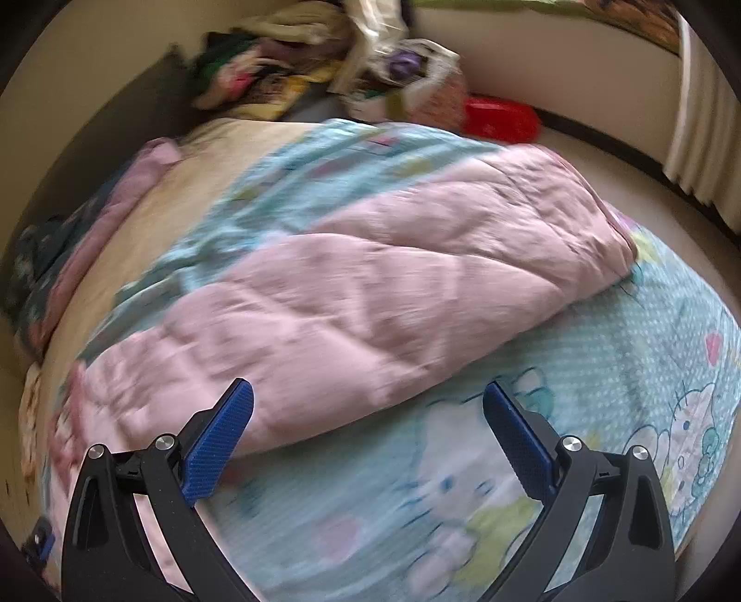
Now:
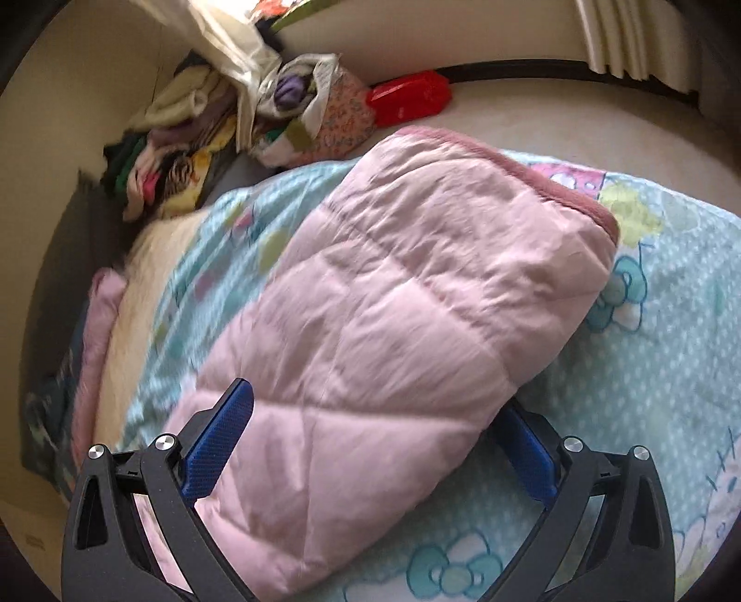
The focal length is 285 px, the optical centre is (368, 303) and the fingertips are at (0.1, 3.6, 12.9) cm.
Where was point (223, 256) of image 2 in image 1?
[354, 156]
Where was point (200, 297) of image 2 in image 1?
[316, 177]
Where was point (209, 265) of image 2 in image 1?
[337, 157]
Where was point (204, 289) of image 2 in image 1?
[327, 172]
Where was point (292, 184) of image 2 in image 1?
[433, 135]
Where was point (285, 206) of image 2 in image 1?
[428, 145]
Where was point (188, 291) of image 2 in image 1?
[304, 169]
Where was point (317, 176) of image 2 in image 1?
[455, 139]
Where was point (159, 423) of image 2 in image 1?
[213, 266]
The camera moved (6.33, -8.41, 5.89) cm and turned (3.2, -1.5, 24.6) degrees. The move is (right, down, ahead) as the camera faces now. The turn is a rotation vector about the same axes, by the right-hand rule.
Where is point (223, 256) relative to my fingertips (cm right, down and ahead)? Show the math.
In image 1: (354, 156)
Lens distortion: too large to triangulate
Depth: about 23.2 cm
Right of the camera: about -13.2 cm
Down from the camera: about -4.3 cm
Offset = (right, down, depth) - fingertips = (-13.2, -4.3, 23.2) - (0.1, 3.6, 12.9) = (-13.3, -7.9, 10.3) cm
Between the fingers? no
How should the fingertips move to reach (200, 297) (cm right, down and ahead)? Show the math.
In image 1: (316, 177)
Lens distortion: too large to triangulate
Depth: about 24.0 cm
Right of the camera: about -16.2 cm
Down from the camera: about -0.6 cm
Offset = (right, down, depth) - fingertips = (-16.2, -0.6, 24.0) - (0.1, 3.6, 12.9) = (-16.3, -4.2, 11.1) cm
Between the fingers? no
